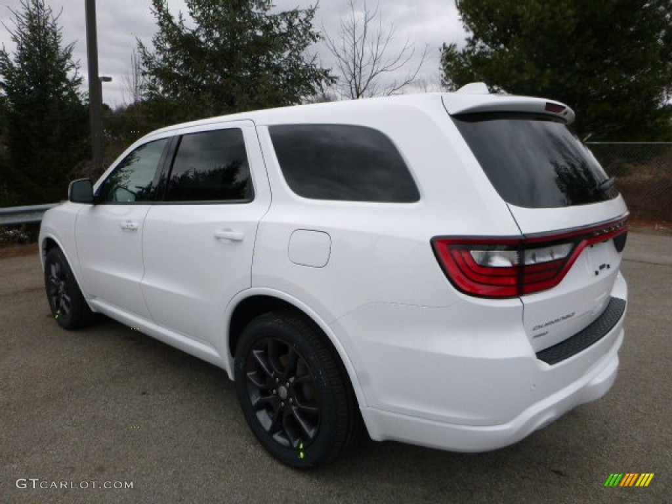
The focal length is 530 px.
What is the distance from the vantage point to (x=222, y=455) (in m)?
2.67

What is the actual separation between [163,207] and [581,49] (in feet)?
36.2

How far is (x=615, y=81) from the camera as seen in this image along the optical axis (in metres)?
11.3

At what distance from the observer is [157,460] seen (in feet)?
8.61

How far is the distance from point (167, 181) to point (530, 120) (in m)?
2.14

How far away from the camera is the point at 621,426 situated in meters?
2.91

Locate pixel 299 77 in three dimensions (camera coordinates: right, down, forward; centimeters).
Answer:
(-76, -367, 1105)

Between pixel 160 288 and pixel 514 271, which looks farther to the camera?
pixel 160 288

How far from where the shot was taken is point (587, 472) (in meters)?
2.52

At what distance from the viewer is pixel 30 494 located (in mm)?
2385

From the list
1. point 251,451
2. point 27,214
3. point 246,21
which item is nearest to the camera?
point 251,451

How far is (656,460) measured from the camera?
2596 mm

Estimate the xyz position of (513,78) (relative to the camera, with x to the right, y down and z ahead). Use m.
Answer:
(3.73, -3.65, 11.06)

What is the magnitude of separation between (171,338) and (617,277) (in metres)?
2.57

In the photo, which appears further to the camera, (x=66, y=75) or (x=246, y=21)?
(x=66, y=75)

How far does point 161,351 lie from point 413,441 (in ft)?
8.55

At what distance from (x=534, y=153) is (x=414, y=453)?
1584mm

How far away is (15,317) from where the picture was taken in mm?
5016

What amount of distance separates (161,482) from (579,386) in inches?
75.3

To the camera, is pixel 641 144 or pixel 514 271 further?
pixel 641 144

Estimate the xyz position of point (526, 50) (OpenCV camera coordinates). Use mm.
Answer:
(4089, -4328, 11289)

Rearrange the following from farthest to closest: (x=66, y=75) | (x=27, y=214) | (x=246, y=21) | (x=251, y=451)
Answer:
(x=66, y=75), (x=246, y=21), (x=27, y=214), (x=251, y=451)

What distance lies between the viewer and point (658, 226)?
11.1 metres
